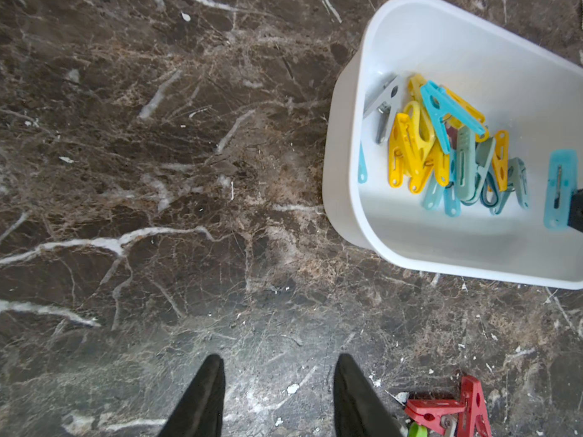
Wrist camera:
How far does the camera sit from the spot at <105, 41>? Answer in mm. No need to be exact. 173
Camera-to-spot at <239, 251> range? Answer in mm. No need to be exact. 200
Which has more distance from the camera: the spot at <474, 71> or the spot at <168, 124>? spot at <474, 71>
The spot at <97, 224> and the spot at <330, 106>: which one is nearer to the camera? spot at <97, 224>
